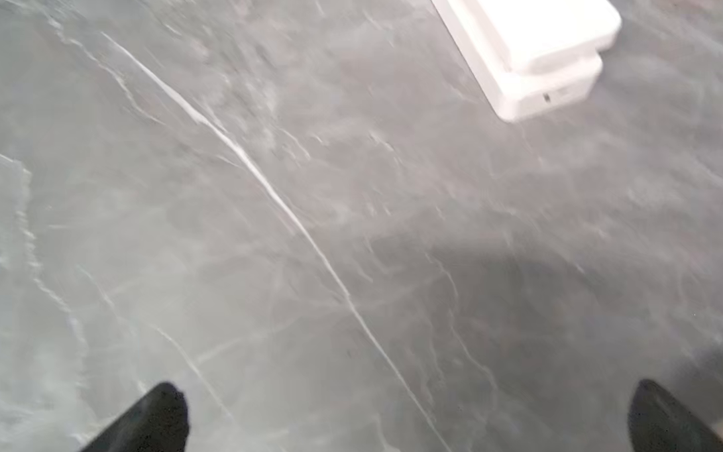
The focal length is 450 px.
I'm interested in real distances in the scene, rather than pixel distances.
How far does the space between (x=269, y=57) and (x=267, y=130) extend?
0.196ft

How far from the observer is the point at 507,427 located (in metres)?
0.20

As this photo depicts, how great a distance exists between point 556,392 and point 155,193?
22.5 centimetres

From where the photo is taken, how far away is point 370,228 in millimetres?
239

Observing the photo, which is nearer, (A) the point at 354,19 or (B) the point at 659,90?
(B) the point at 659,90

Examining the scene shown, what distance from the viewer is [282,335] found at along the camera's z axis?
0.728 ft

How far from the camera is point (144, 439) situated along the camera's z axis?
3.56 inches

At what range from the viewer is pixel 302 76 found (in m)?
0.29

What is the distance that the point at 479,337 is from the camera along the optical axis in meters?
0.21

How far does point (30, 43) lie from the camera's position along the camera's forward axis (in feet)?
1.08

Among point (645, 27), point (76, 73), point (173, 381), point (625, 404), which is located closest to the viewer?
point (625, 404)

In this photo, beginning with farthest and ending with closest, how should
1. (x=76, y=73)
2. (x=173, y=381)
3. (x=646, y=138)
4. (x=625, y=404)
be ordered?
1. (x=76, y=73)
2. (x=646, y=138)
3. (x=173, y=381)
4. (x=625, y=404)

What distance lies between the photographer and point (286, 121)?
0.900ft

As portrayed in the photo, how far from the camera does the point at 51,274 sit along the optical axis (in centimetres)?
24.8

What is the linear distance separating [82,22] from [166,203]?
0.18 metres

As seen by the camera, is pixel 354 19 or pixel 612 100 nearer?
pixel 612 100

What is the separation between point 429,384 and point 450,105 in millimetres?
150

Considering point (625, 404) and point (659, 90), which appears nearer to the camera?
point (625, 404)

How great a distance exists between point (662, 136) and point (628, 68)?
0.05 meters

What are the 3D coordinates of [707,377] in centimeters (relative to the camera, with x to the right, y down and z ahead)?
(14.9, 6.0, 19.3)

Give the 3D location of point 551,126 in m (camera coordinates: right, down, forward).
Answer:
(0.114, -0.056, 0.252)

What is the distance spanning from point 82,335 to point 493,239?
0.664 ft

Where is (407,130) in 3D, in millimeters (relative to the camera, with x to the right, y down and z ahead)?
(29, -55, 262)
